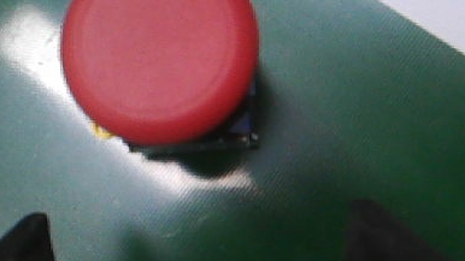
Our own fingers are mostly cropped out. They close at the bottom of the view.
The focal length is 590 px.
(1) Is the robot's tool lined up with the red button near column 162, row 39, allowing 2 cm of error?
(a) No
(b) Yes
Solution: a
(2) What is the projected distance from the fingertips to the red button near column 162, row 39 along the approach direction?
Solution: 0.3 in
